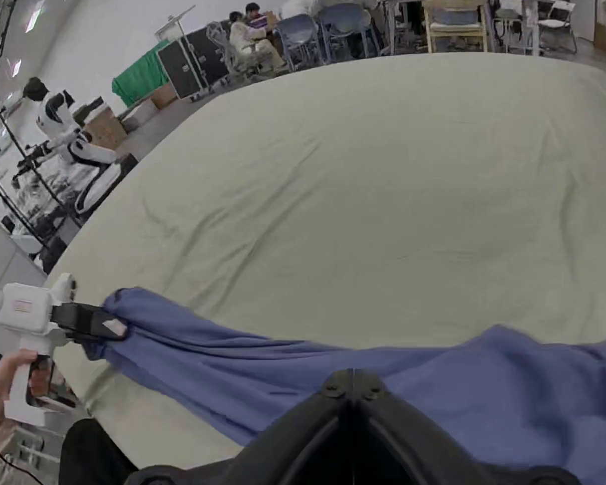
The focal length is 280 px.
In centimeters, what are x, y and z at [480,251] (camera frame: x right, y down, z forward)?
(21.0, 0.9, 29.2)

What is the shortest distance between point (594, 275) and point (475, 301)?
16.2 centimetres

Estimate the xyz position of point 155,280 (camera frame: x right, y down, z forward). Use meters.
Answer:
(-0.284, 0.068, 0.499)

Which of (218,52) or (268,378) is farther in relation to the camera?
(218,52)

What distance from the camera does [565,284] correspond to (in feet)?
0.71

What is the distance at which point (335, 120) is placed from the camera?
0.67 meters

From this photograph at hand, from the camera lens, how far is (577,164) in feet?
1.02

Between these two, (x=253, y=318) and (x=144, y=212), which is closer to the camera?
(x=253, y=318)

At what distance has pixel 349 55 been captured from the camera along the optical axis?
3138 mm

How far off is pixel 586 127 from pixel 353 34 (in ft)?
10.65

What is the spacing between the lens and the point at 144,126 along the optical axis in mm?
6000

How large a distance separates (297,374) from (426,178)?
347 millimetres

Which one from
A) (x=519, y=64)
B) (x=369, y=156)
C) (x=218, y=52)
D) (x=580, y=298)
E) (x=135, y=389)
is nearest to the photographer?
(x=580, y=298)

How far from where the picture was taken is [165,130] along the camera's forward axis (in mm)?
4347

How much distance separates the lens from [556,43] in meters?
2.25

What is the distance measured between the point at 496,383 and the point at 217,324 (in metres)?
0.33

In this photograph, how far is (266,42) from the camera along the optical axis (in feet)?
10.98

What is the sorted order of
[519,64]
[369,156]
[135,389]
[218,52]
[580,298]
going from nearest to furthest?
[580,298]
[135,389]
[369,156]
[519,64]
[218,52]

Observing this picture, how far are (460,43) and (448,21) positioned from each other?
33.09 inches

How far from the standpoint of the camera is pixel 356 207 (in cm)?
42.0

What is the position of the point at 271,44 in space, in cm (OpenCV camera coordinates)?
(-55.8, -278.3, 341.2)

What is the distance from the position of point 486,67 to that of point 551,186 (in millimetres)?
691

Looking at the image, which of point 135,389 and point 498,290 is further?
point 135,389
